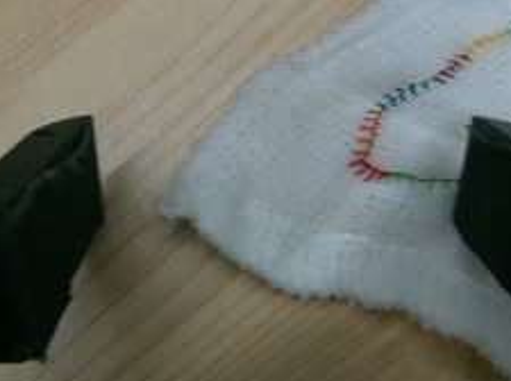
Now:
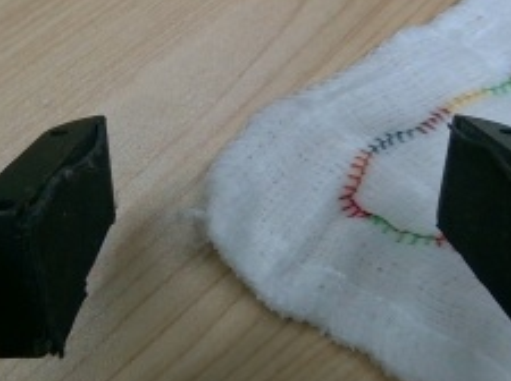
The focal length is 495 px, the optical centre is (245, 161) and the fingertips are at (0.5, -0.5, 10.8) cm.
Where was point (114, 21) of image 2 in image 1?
out of view
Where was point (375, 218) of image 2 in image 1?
[396, 175]
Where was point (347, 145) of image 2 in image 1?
[352, 108]
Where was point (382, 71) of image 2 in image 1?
[386, 20]
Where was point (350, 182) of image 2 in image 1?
[361, 146]
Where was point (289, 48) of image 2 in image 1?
out of view
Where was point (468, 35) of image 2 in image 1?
out of view
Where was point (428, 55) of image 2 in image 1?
out of view
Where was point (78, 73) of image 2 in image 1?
[57, 5]
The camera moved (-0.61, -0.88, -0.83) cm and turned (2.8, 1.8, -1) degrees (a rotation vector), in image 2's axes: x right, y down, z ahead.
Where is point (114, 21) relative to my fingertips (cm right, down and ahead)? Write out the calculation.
Same point in image 1: out of view, so can't triangulate
Depth by eye ≈ 13.3 cm
Right of the camera = (x - centre x) × depth / focal length = (114 - 245) × 13.3 / 495 = -3.5 cm
Down from the camera = (y - centre y) × depth / focal length = (21 - 161) × 13.3 / 495 = -3.8 cm
From the fingertips = (right, down, depth) - fingertips = (-3.5, -3.8, 13.3) - (0.5, -0.5, 10.8) = (-4.0, -3.3, 2.5) cm
Would closing now pinch that exact spot? no
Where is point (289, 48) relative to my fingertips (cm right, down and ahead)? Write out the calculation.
Same point in image 1: out of view, so can't triangulate
Depth by eye ≈ 13.3 cm
Right of the camera = (x - centre x) × depth / focal length = (289 - 245) × 13.3 / 495 = 1.2 cm
Down from the camera = (y - centre y) × depth / focal length = (48 - 161) × 13.3 / 495 = -3.0 cm
From the fingertips = (right, down, depth) - fingertips = (1.2, -3.0, 13.3) - (0.5, -0.5, 10.8) = (0.7, -2.5, 2.5) cm
Would closing now pinch that exact spot? no
